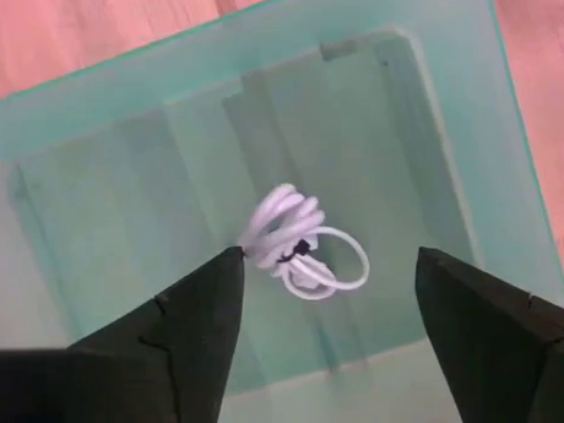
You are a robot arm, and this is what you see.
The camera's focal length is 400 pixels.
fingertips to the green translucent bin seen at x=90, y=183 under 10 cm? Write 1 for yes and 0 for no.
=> 0
